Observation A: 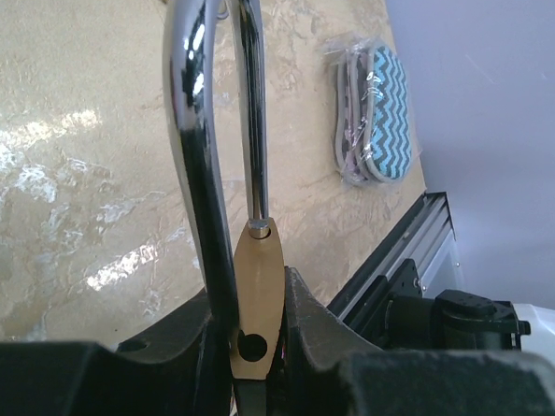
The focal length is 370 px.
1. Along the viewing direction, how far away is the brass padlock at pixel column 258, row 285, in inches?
Approx. 4.2 in
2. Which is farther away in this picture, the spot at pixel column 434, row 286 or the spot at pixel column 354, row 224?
The spot at pixel column 434, row 286
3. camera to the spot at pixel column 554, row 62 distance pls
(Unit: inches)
Approx. 18.8 in
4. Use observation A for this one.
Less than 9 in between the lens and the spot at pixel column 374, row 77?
No
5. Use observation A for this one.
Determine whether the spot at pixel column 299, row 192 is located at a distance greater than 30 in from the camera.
No
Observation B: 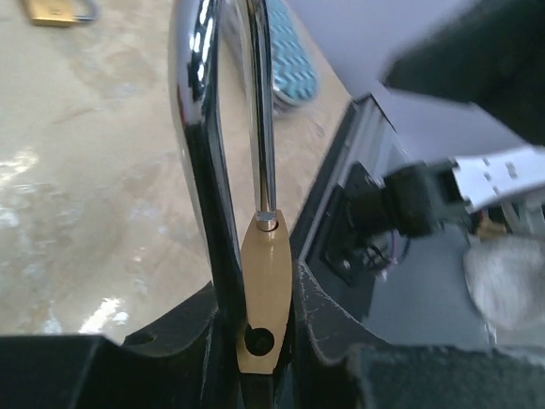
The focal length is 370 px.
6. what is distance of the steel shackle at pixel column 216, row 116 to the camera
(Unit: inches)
Approx. 2.4 in
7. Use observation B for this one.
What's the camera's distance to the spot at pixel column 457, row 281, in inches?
Approx. 29.1 in
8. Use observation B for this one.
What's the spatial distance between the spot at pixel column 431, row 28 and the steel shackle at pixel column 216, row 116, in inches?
Approx. 25.2 in
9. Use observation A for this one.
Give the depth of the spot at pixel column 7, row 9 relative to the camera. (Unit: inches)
Approx. 7.5 in
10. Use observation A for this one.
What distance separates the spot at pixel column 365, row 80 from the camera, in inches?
Approx. 14.8 in
